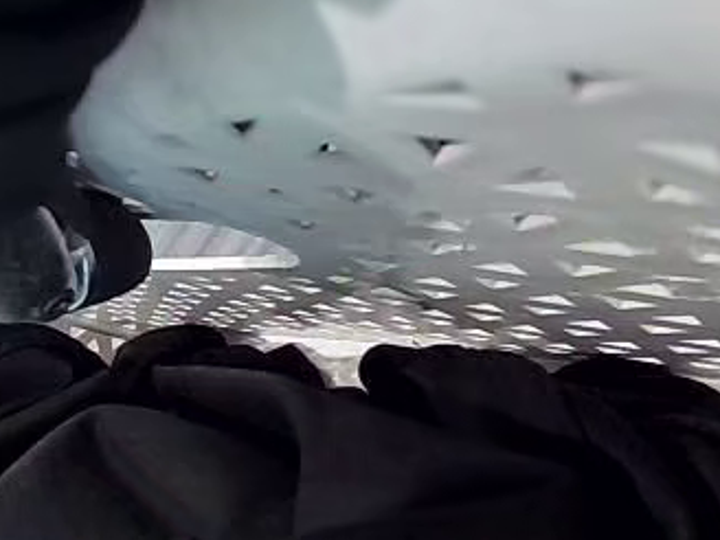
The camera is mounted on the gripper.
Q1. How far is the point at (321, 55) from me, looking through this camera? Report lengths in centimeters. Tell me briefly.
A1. Measured from the camera, the point at (321, 55) is 6.0 centimeters away.

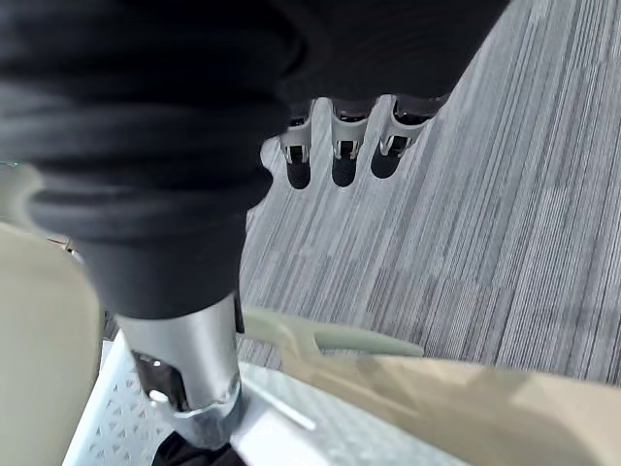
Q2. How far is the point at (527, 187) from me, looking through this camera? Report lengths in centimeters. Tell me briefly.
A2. Measured from the camera, the point at (527, 187) is 56.3 centimeters away.

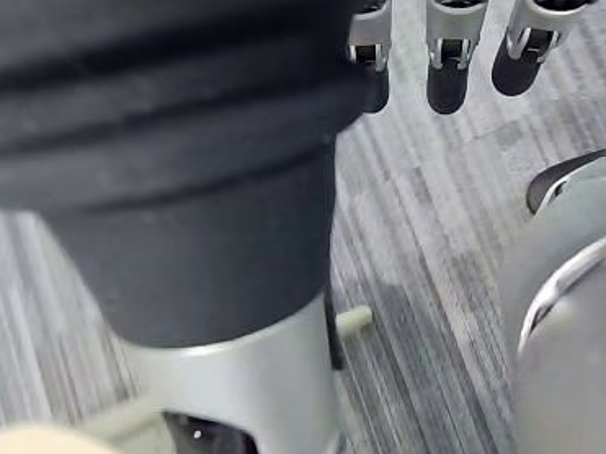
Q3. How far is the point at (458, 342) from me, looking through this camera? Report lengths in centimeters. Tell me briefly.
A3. Measured from the camera, the point at (458, 342) is 57.8 centimeters away.

